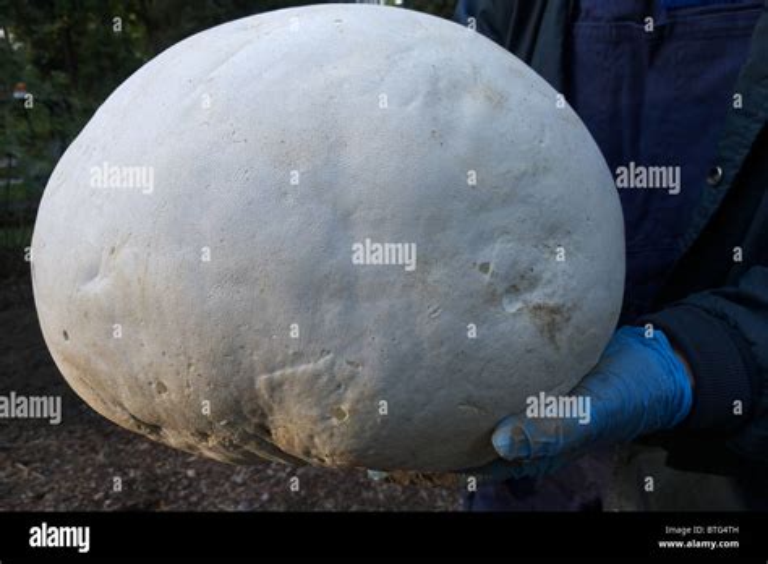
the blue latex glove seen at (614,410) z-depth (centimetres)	88.4
